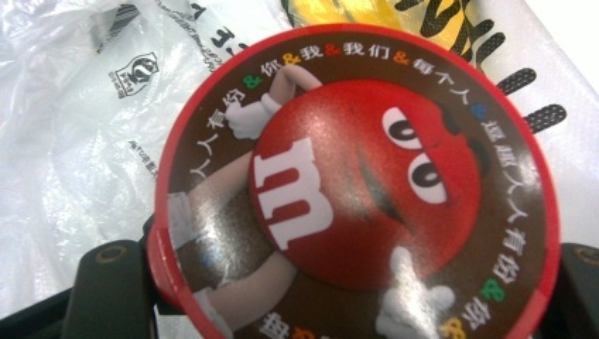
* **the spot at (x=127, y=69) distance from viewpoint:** 12.8 cm
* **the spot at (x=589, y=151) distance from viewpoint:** 7.7 cm
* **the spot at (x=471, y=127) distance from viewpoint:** 4.6 cm
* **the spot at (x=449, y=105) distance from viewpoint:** 4.8 cm
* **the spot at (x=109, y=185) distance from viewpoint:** 11.6 cm
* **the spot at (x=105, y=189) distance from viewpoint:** 11.6 cm
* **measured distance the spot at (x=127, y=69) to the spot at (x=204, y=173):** 11.0 cm
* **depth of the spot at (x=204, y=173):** 4.5 cm
